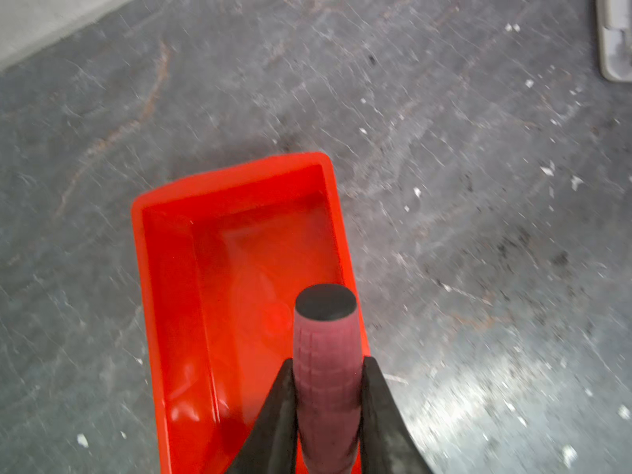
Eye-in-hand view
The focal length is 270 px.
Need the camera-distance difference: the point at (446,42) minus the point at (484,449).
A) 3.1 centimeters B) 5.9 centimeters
A)

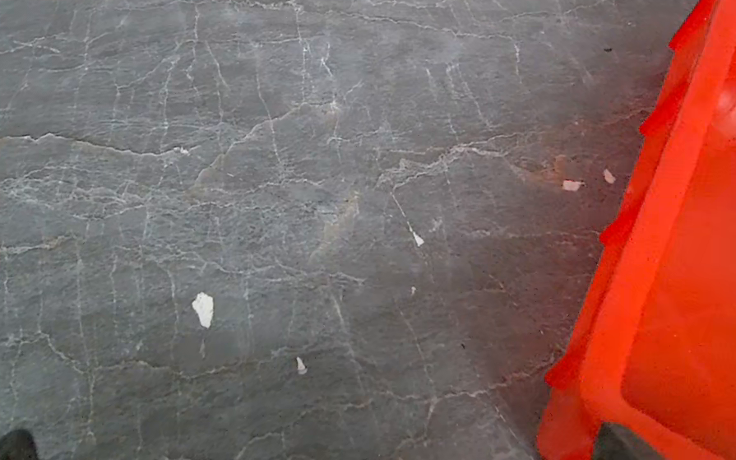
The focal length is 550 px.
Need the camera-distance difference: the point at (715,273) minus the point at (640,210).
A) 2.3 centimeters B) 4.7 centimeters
B)

